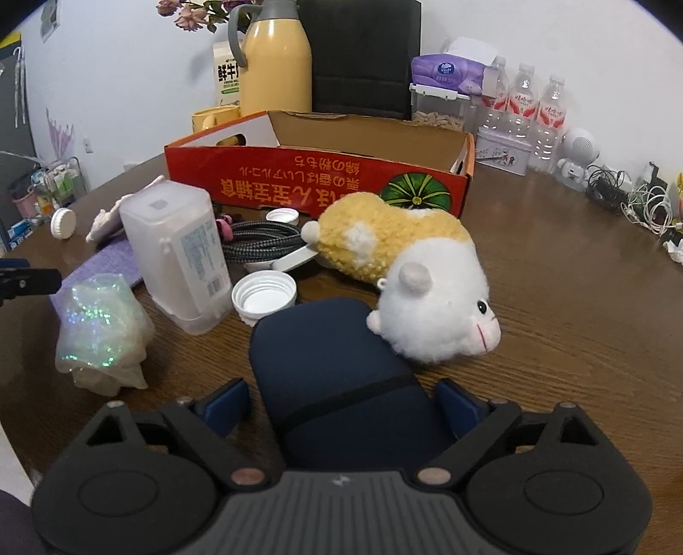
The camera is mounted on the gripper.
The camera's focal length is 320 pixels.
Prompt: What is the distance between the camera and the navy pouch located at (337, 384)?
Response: 5.2 inches

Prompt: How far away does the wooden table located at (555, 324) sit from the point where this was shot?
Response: 7.9 inches

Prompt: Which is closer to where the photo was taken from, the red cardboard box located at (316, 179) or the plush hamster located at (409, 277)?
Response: the plush hamster

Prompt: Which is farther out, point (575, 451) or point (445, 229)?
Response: point (445, 229)

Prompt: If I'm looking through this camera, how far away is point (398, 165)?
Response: 8.8 inches

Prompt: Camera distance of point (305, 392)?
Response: 5.1 inches

